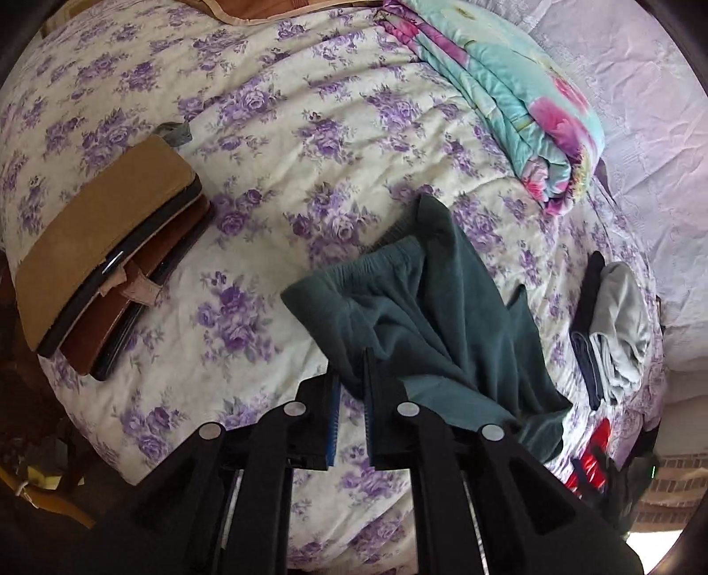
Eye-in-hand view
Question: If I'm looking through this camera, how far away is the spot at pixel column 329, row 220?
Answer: In this image, the depth of the spot at pixel column 329, row 220 is roughly 19.7 cm.

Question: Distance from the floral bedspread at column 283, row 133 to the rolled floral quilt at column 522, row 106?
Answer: The segment joining the rolled floral quilt at column 522, row 106 and the floral bedspread at column 283, row 133 has a length of 31.8 cm.

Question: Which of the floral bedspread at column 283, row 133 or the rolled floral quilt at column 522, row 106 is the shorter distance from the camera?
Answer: Between the floral bedspread at column 283, row 133 and the rolled floral quilt at column 522, row 106, the one more in the foreground is the floral bedspread.

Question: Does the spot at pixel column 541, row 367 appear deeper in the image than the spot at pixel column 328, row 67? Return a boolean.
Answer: True

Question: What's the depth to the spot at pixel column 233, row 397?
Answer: Looking through the camera, the spot at pixel column 233, row 397 is about 15.3 cm away.

